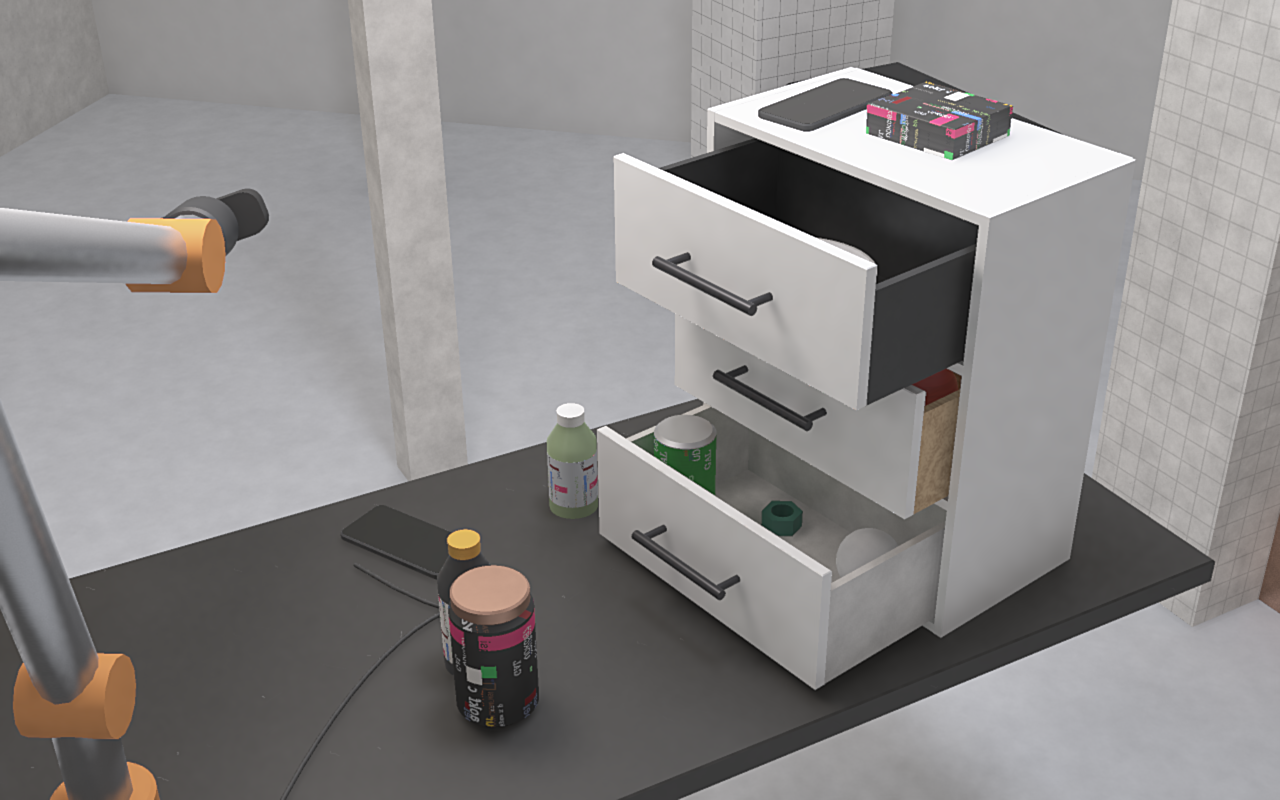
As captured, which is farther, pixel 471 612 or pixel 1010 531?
pixel 1010 531

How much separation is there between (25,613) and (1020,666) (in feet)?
6.225

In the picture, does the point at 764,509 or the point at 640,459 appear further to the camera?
the point at 764,509

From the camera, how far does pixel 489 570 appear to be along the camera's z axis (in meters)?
1.373

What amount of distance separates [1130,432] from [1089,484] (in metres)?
1.054

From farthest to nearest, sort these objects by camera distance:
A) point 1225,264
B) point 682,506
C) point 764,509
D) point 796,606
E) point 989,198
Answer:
point 1225,264 > point 764,509 > point 682,506 > point 796,606 > point 989,198

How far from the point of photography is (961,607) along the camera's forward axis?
1.499 meters

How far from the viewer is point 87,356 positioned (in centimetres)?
363.1

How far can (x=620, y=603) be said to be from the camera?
60.92 inches

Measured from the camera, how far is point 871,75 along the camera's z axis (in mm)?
1600

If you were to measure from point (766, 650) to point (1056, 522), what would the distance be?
344 mm

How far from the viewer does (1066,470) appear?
152.7 cm

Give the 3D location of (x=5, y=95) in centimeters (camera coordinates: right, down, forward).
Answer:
(-201.5, -96.7, 478.4)

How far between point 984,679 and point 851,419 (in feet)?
4.357

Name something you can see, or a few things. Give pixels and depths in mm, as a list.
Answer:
- bottle (572, 465): 1645 mm

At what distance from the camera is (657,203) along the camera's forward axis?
4.613 ft

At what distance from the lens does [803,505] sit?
1.676m

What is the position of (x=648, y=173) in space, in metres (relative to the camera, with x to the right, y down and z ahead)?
(0.008, -0.211, 1.402)
